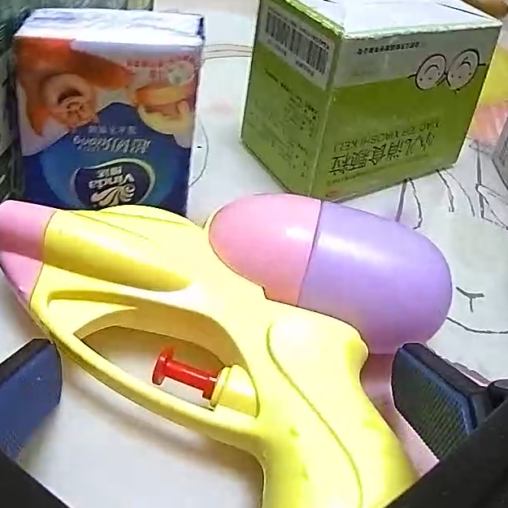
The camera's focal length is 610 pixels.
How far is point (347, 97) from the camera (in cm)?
20.4
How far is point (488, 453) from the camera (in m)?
0.07
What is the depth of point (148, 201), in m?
0.19
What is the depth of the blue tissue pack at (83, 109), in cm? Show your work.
Physical size ≈ 5.2 cm
Edge pixels: (18, 107), (195, 113)
Size in the image = √((195 − 18)² + (113 − 107)²) = 177 px
Distance = focal length × physical size ÷ size in the image = 610 × 5.2 ÷ 177 = 17.9 cm
